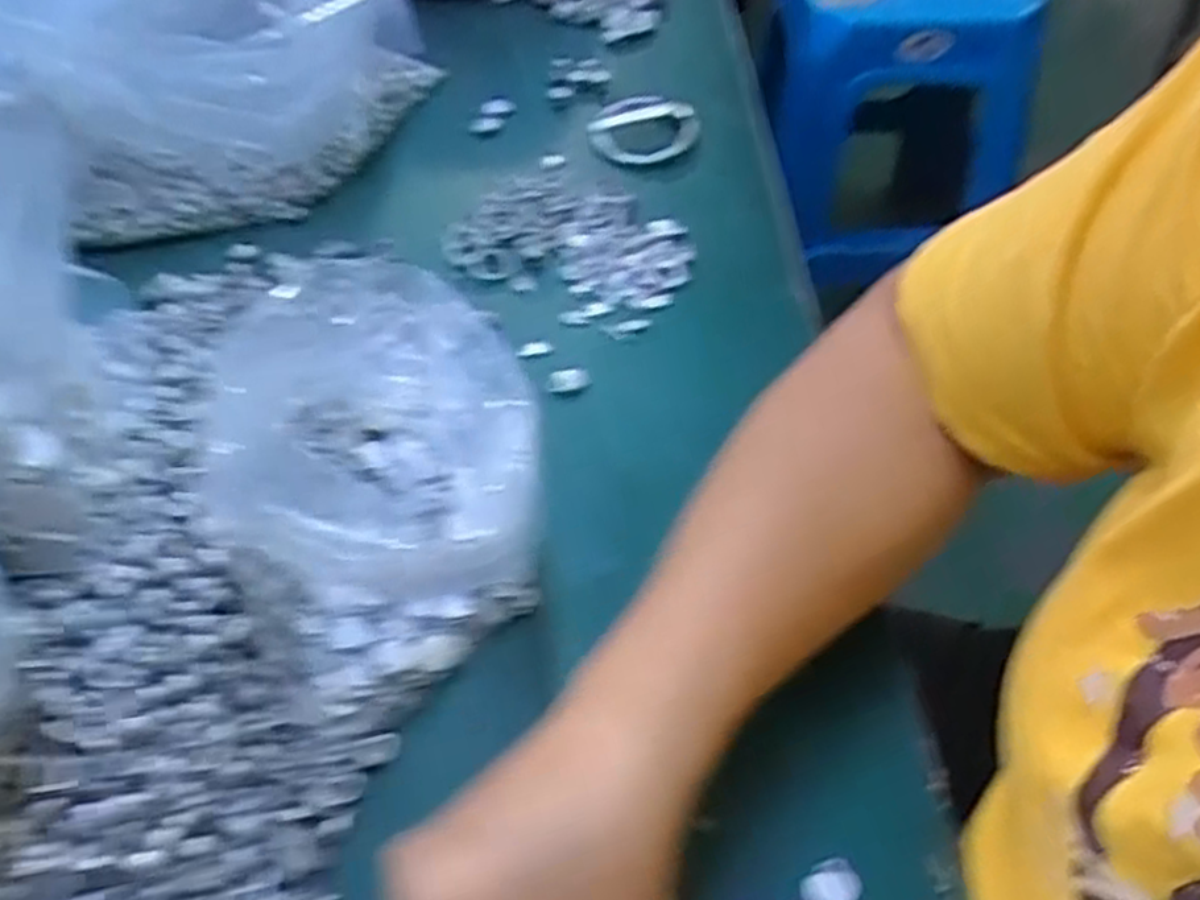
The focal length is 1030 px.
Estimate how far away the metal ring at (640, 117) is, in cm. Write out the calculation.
Edges: (586, 130), (701, 130)
Real size ~ 6.6 cm
Apparent size = 701 - 586 = 115 px
Depth = focal length * real size / apparent size = 1030 * 6.6 / 115 = 59.1 cm
